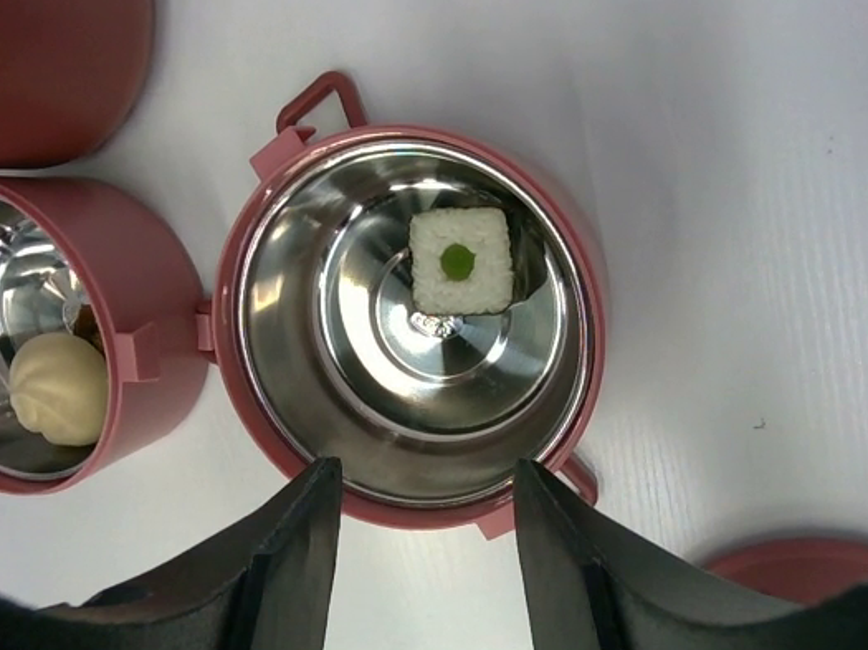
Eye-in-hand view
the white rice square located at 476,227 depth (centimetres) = 24.3
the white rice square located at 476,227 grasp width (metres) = 0.040
